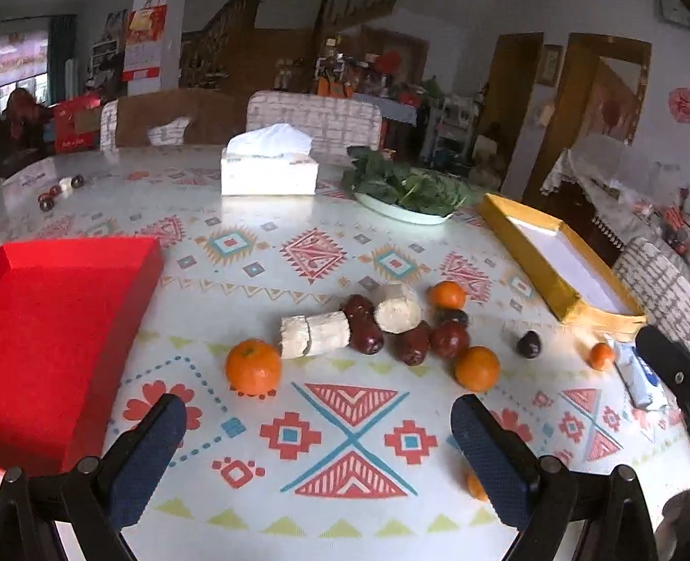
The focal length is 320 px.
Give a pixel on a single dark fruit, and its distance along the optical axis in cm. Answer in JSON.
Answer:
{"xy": [529, 344], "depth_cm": 26.0}

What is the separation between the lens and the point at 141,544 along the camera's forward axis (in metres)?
0.094

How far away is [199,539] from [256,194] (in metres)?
0.415

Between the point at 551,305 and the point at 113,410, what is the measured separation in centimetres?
47.0

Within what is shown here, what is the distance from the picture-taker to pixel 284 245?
34.2cm

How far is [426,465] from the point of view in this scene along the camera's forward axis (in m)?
0.173

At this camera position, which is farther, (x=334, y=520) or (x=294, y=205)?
(x=294, y=205)

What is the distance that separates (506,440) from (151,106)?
3.521 feet

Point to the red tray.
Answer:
(30, 332)

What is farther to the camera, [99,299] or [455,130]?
[455,130]

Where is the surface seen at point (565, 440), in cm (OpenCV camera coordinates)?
(19.6, 13.2, 19.6)

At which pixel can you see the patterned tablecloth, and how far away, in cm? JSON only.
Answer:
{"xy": [347, 538], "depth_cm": 12.9}

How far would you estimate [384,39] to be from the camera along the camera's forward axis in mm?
3465

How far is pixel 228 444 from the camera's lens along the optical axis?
0.160 metres

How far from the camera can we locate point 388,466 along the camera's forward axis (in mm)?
170

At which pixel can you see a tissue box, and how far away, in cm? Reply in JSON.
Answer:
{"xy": [269, 169], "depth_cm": 41.4}

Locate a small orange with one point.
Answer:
(600, 356)

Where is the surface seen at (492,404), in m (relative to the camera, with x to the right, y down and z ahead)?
(0.122, 0.097, 0.221)

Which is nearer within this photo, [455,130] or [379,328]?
[379,328]

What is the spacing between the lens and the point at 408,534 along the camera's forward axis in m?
0.134

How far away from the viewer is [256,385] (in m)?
0.181

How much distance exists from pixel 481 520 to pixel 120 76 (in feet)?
10.238
